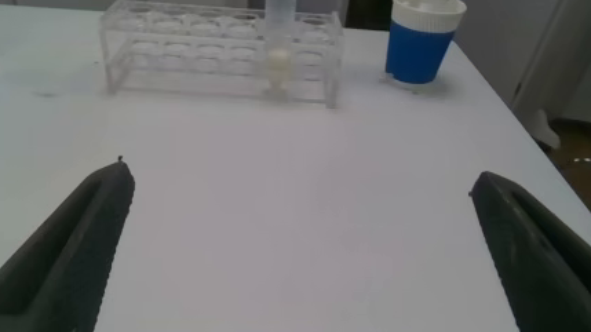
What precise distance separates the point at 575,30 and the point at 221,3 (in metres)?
1.228

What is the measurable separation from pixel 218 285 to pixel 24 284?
207mm

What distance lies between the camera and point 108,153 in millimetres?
378

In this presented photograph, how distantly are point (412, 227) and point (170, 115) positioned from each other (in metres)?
0.253

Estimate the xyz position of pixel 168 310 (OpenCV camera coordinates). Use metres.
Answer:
(-0.075, 0.086, 0.256)

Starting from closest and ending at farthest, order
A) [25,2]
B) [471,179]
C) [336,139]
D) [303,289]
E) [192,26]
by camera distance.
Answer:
[303,289], [471,179], [336,139], [192,26], [25,2]

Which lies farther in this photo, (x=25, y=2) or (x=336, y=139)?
(x=25, y=2)

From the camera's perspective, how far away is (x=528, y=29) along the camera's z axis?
1.531 m

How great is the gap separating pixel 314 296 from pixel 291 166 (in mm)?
140

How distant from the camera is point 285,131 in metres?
0.432

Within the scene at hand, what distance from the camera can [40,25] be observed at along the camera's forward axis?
23.30 inches

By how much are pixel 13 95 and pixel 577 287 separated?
50.2 cm

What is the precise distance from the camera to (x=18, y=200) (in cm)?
31.8

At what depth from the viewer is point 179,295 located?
266 millimetres

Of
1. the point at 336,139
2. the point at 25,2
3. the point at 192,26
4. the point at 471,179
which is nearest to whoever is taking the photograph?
the point at 471,179

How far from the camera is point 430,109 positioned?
0.495 m

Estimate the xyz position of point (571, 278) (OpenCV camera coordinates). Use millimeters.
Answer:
(49, 20, 81)

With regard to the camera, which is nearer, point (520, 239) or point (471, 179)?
point (520, 239)

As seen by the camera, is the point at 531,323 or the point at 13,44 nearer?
the point at 531,323

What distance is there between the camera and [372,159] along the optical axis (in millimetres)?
408

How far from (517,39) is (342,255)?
150.6cm

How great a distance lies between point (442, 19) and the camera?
19.02 inches

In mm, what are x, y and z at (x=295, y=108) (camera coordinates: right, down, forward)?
(-1, -59, 471)
